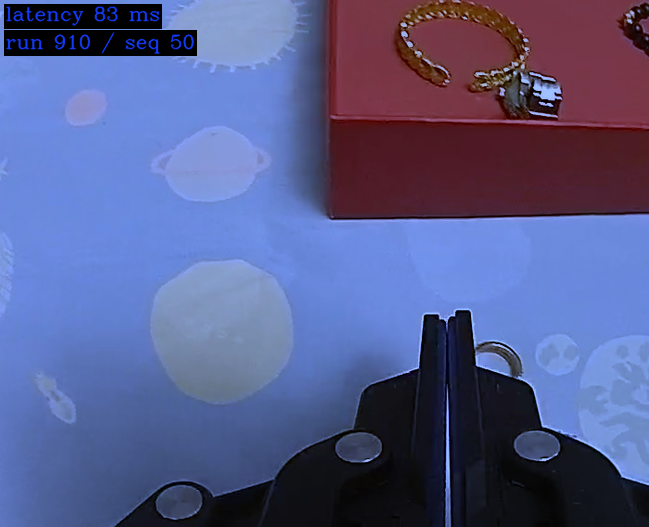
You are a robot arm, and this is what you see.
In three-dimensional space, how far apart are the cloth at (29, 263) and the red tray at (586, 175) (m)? About 0.195 m apart.
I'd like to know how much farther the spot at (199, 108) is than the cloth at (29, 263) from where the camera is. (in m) Just about 0.034 m.
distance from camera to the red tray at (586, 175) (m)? It's about 0.174 m away.
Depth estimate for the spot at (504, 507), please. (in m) Around 0.073 m.
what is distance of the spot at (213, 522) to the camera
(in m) The spot at (213, 522) sits about 0.074 m away.
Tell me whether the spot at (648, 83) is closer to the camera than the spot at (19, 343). No.
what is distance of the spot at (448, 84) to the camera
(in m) 0.228 m or so.
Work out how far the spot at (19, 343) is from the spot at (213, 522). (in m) I get 0.131 m.
